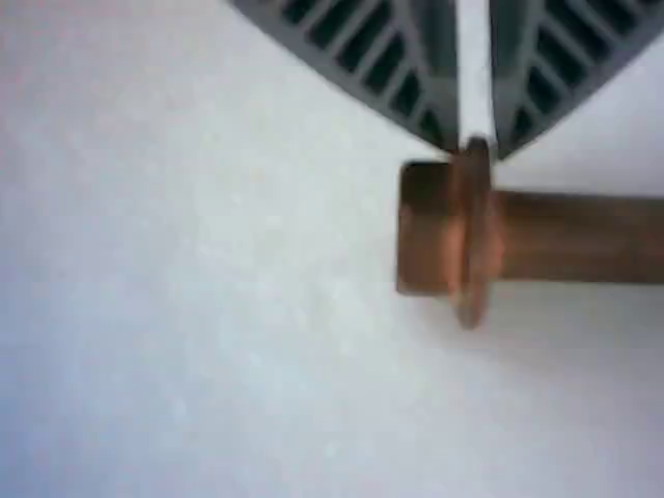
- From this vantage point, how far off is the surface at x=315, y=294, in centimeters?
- About 16.5 cm from the camera.
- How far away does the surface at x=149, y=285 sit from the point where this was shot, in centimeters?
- I'd say 16.8 cm.
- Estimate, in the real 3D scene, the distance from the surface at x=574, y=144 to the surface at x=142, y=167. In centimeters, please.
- Around 13.2 cm.
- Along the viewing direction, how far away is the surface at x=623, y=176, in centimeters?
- 14.1 cm from the camera.
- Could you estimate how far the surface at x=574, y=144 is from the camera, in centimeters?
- 13.8 cm.
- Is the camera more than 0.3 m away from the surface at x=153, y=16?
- No.
